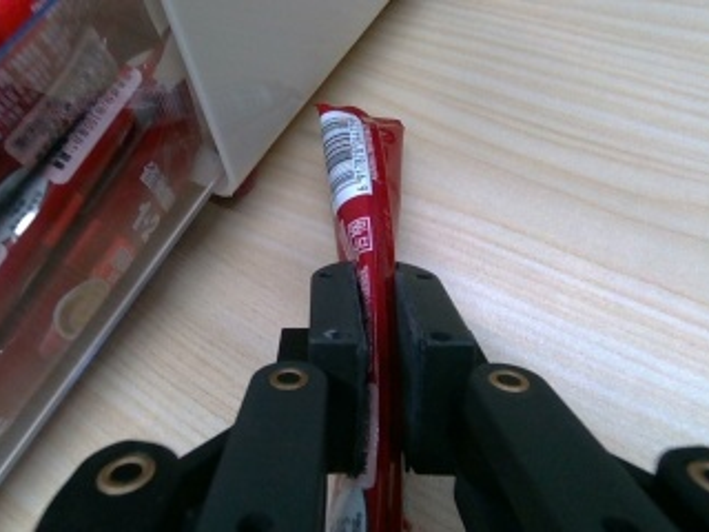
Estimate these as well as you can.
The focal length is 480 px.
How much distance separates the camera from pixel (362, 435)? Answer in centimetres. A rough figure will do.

Pixel (362, 435) appears at a camera distance of 8 centimetres.

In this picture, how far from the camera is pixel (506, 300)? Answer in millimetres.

From the lens, pixel (506, 300) is about 129 millimetres away.

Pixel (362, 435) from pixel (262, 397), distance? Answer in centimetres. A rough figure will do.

distance from pixel (362, 435) to pixel (262, 397) is roughly 2 centimetres

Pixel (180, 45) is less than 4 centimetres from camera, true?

no

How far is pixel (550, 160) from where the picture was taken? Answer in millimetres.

Pixel (550, 160) sits 152 millimetres from the camera.

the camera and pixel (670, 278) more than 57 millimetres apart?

yes

